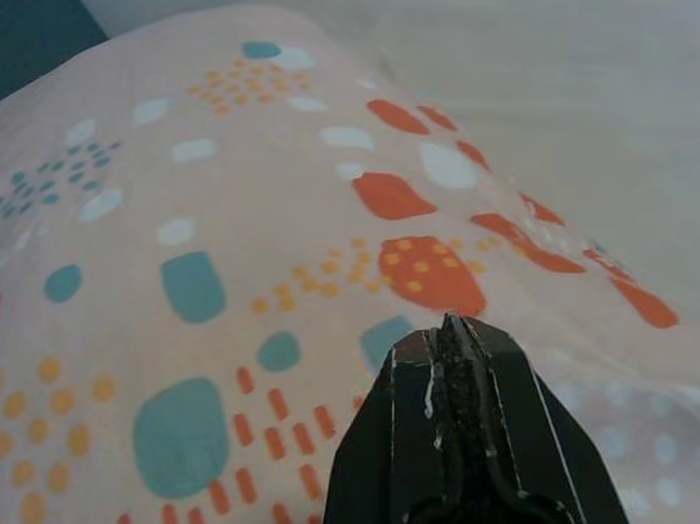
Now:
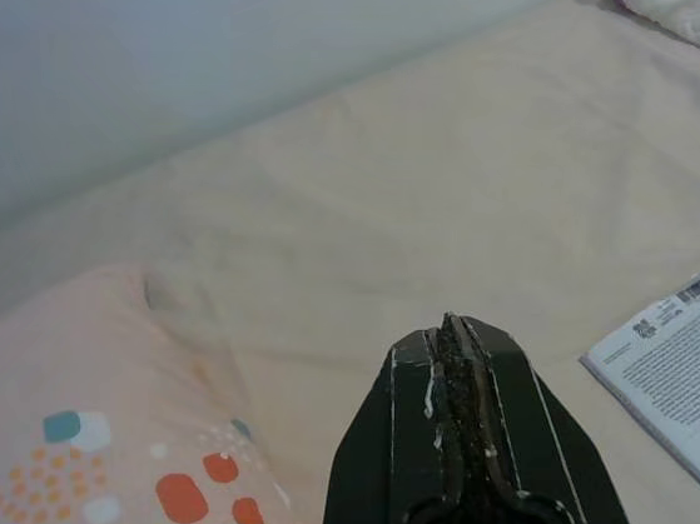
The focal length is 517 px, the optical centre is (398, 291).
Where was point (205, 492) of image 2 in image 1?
[423, 124]
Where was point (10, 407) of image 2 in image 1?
[206, 45]
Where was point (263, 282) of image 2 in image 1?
[459, 46]
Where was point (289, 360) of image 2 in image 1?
[490, 112]
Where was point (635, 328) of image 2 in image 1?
out of view
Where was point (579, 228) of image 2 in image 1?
out of view
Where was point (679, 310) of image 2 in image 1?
out of view
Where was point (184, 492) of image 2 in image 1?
[399, 117]
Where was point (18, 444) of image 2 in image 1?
[214, 63]
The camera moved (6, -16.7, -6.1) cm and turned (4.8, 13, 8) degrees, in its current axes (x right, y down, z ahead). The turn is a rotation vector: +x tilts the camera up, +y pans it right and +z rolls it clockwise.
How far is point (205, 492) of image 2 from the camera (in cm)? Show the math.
Match in image 1: (423, 124)
Lens distortion: small
Without the rotation = (423, 124) rotated by (-4.8, -13, -8) degrees = (285, 174)
Shift in y = 174 − 492 = -318 px
Pixels from centre = 174 − 291 = -117 px
Depth = (focal length × move down − pixels from centre × move ahead) / shift = (517 × (-16.7) − (-117) × (-6.1)) / (-318) = (-8633.9 − 713.7) / (-318) = -9347.6 / (-318) = 29.4 cm
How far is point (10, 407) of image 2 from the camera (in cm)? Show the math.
Match in image 1: (206, 45)
Lens distortion: small
Without the rotation = (206, 45) rotated by (-4.8, -13, -8) degrees = (34, 109)
Shift in y = 109 − 407 = -298 px
Pixels from centre = 109 − 291 = -182 px
Depth = (focal length × move down − pixels from centre × move ahead) / shift = (517 × (-16.7) − (-182) × (-6.1)) / (-298) = (-8633.9 − 1110.2) / (-298) = -9744.1 / (-298) = 32.7 cm
